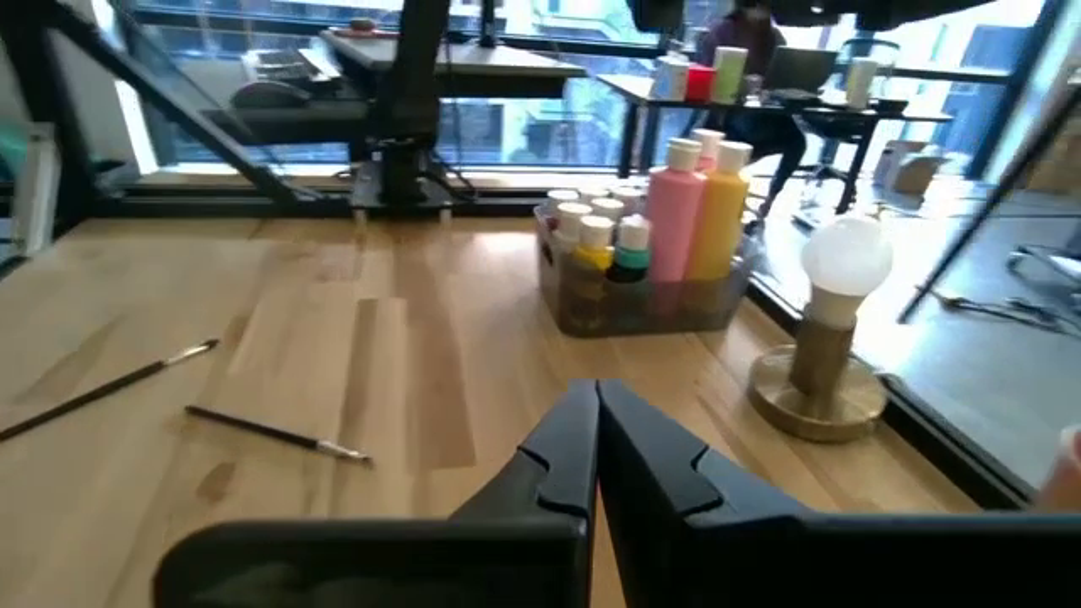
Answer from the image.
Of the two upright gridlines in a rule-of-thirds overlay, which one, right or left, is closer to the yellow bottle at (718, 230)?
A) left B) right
B) right

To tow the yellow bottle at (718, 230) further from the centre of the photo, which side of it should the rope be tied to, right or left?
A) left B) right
B) right

